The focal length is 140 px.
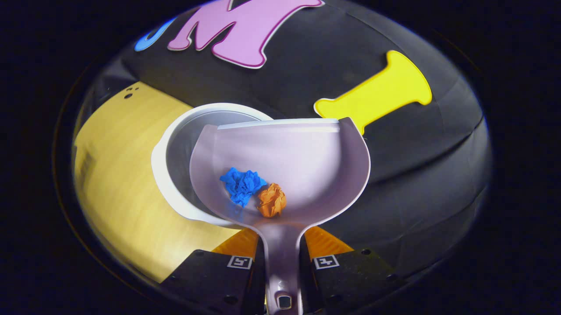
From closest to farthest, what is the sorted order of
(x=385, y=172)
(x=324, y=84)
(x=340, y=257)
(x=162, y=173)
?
(x=340, y=257), (x=162, y=173), (x=324, y=84), (x=385, y=172)

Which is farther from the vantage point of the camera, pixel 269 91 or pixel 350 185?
pixel 269 91

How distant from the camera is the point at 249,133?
0.180 metres

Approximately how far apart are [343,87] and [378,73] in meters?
0.086

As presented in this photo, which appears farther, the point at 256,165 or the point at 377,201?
the point at 377,201

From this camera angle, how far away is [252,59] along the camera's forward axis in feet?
0.707

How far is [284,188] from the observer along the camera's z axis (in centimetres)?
15.6

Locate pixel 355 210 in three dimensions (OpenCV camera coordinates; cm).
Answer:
(30.7, 23.4, 49.1)

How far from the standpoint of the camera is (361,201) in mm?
470

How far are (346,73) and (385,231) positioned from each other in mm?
663

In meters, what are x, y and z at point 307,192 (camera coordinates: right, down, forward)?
(0.029, 0.040, 0.152)

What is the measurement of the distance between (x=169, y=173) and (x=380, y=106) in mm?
385

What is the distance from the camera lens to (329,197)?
0.145m

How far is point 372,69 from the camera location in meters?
0.164

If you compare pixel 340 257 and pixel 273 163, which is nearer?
pixel 340 257

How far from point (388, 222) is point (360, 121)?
1.590 ft

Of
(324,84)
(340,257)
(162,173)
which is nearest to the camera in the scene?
(340,257)

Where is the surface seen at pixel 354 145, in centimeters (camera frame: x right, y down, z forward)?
(8.5, -2.1, 14.5)

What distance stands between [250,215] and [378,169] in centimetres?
42.9

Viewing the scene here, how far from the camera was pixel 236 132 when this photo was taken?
182 millimetres

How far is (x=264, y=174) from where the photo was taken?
162 mm

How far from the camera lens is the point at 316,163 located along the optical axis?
0.159 metres

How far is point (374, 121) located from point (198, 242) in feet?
1.935
